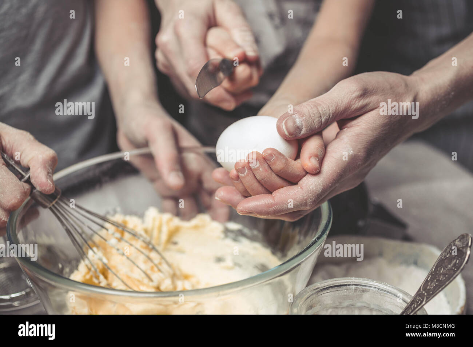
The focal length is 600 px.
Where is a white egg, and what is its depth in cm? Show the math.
Location: (251, 140)
Edge pixels: (215, 146), (295, 140)
Apparent span = √((295 - 215)² + (146 - 140)²) = 80 px
True span ≈ 5.6 cm
Depth = focal length × true span / apparent span = 600 × 5.6 / 80 = 42.0 cm
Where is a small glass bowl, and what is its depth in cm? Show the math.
Location: (350, 299)
Edge pixels: (294, 299), (423, 308)
Apparent span = √((423 - 294)² + (308 - 299)²) = 129 px
True span ≈ 8.0 cm
Depth = focal length × true span / apparent span = 600 × 8.0 / 129 = 37.2 cm
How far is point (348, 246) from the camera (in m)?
0.509
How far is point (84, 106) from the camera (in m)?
0.596
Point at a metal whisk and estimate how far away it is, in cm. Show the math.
Location: (86, 229)
Edge pixels: (0, 152), (171, 274)
Apparent span = √((171 - 0)² + (274 - 152)²) = 210 px
True span ≈ 16.0 cm
Depth = focal length × true span / apparent span = 600 × 16.0 / 210 = 45.7 cm
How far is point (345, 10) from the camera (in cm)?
56.9
